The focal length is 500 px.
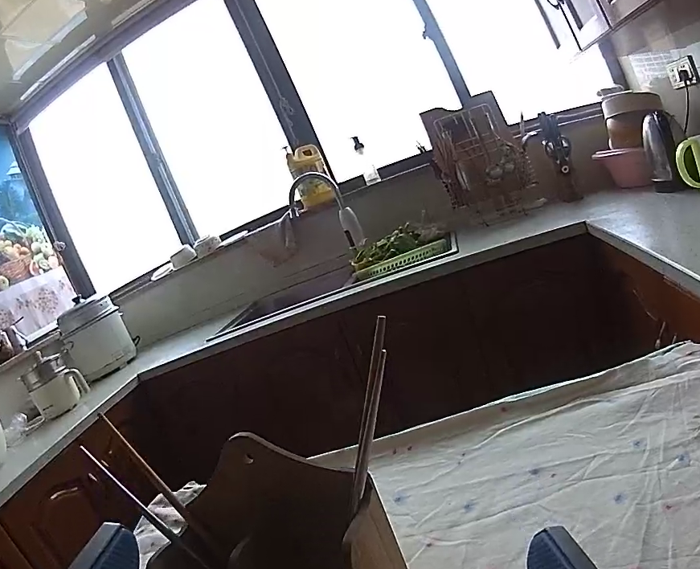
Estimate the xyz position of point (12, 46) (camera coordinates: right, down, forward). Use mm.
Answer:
(-1431, -1156, 1633)

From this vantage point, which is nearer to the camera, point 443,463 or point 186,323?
point 443,463

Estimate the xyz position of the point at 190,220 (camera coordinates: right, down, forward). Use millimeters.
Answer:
(-730, -317, 2222)

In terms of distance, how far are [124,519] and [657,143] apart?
6.138 feet

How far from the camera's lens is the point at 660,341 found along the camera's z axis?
81.1 centimetres

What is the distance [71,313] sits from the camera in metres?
1.774

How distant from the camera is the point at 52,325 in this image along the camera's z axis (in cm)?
207.1

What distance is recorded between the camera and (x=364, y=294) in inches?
52.42

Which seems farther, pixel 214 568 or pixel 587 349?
pixel 587 349

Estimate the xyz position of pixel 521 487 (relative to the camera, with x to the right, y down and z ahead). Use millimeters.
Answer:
(162, 182, 413)

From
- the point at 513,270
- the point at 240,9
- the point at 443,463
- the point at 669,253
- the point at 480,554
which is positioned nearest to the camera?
the point at 480,554

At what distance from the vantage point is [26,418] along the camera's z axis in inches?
57.04

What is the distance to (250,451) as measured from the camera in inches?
11.57

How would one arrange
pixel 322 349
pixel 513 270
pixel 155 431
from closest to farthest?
pixel 513 270 → pixel 322 349 → pixel 155 431

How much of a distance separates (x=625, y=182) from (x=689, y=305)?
37.84 inches

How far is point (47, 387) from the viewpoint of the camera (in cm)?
140.3

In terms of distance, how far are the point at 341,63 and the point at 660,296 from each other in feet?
5.244

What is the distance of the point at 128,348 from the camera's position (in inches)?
74.03

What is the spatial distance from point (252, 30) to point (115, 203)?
1.062 meters

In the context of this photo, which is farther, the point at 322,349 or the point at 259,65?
the point at 259,65

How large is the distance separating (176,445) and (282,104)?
1.425 m

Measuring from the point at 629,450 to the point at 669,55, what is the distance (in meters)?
1.503

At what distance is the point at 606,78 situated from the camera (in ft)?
5.604
